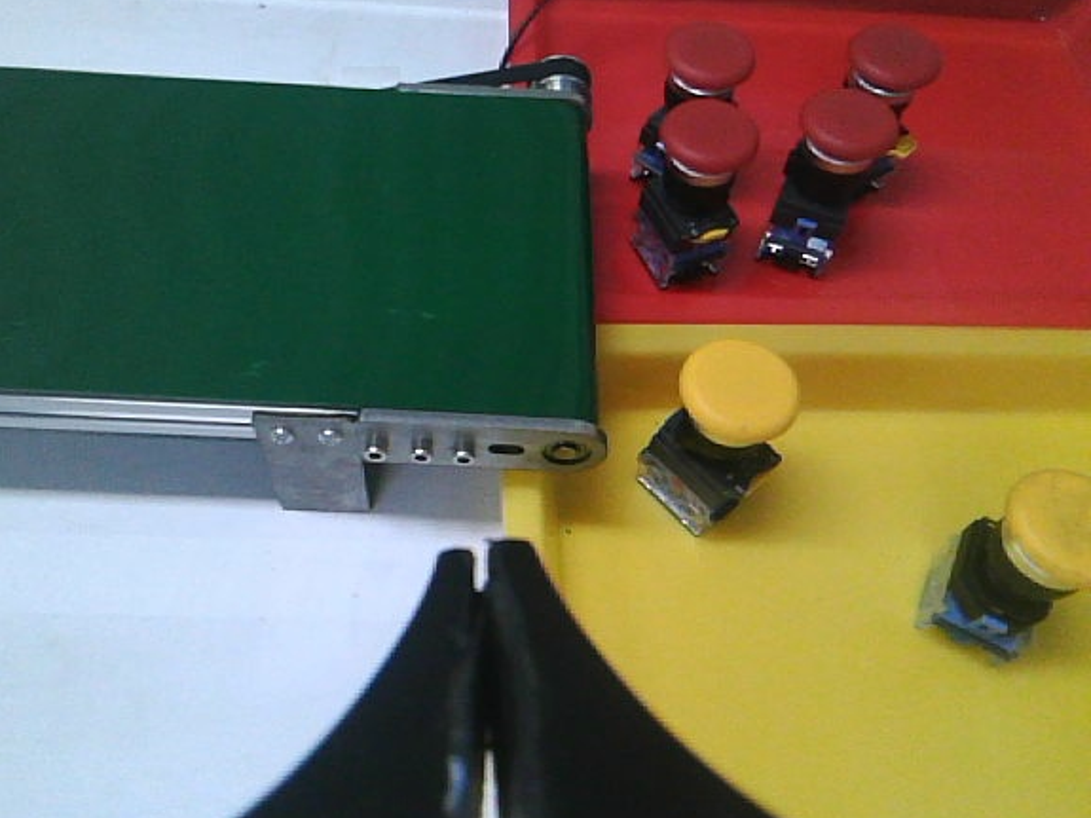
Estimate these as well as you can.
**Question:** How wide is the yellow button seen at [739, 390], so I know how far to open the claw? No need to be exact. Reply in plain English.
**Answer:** I'd say 4 cm.

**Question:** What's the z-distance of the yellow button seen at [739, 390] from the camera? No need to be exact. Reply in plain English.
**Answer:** Looks like 29 cm.

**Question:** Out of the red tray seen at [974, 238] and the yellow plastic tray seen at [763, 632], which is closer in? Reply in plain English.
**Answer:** The yellow plastic tray is nearer the lens.

